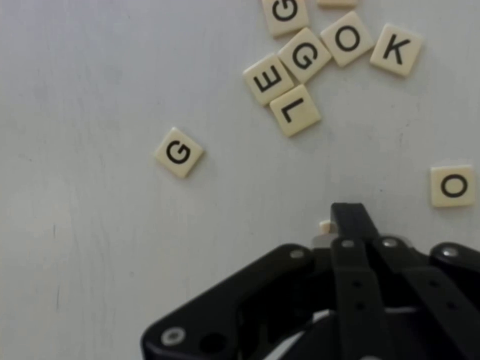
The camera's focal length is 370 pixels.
Prompt: Does moving the partly hidden tile @ (305, 55) a short way to the left in the image take it farther from the block @ (398, 45)? Return JSON.
Response: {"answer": "yes"}

Prompt: Suppose someone mistakenly exchanged the positions of the block @ (398, 45) and the partly hidden tile @ (305, 55). Would the block @ (398, 45) end up on the left or right of the partly hidden tile @ (305, 55) from this camera's view? Return JSON.
Response: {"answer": "left"}

